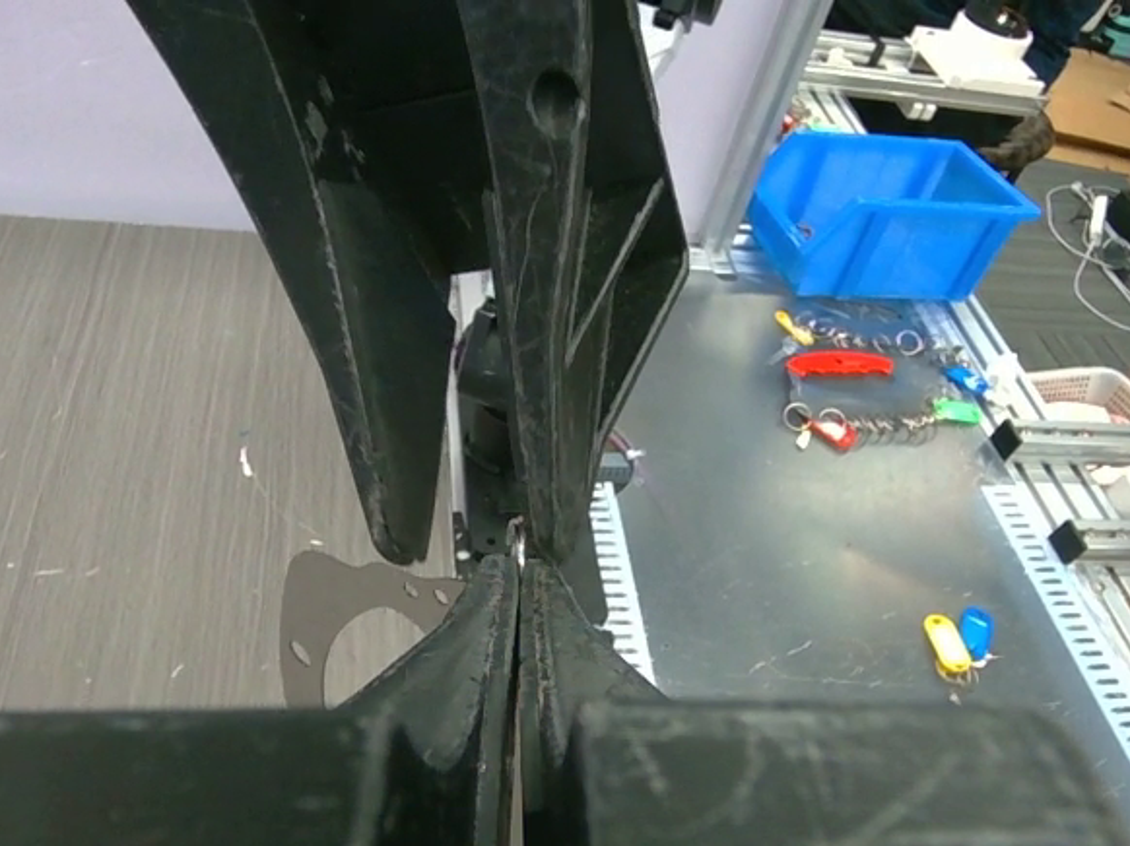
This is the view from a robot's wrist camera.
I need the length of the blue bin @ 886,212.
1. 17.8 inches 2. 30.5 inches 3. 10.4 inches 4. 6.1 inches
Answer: 3
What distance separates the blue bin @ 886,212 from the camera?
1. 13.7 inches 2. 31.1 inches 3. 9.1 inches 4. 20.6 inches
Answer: 2
